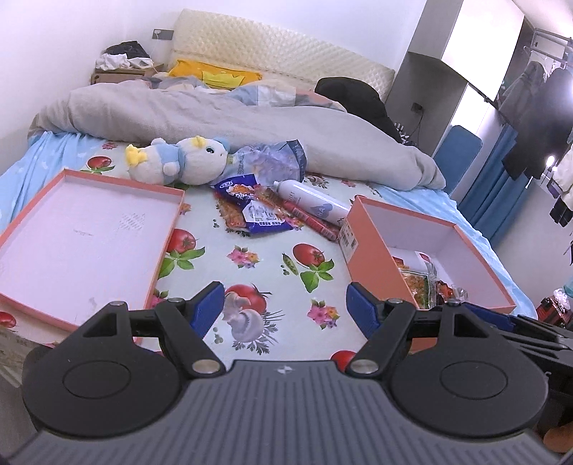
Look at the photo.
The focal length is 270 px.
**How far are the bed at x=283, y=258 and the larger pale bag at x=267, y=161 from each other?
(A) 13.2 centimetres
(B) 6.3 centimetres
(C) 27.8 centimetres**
C

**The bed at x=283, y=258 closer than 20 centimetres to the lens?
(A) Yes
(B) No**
B

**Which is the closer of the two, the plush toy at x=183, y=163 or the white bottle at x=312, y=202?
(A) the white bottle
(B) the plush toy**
B

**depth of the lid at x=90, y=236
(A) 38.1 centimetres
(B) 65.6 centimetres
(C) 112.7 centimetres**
A

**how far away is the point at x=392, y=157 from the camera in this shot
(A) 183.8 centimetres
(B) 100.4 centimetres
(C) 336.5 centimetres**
B

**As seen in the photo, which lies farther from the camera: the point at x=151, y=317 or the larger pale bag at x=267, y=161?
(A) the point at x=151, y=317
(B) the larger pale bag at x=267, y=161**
B

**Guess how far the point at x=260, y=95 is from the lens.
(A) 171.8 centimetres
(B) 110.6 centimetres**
B

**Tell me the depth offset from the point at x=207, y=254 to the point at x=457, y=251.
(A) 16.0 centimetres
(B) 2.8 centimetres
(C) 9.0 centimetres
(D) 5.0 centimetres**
A

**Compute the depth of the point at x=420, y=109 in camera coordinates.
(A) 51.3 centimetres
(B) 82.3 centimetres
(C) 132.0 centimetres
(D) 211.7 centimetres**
D

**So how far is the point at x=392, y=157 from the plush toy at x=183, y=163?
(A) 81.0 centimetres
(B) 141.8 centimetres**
A

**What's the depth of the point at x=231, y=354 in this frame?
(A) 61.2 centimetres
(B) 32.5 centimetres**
B

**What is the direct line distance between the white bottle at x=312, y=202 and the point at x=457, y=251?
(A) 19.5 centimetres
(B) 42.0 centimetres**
B

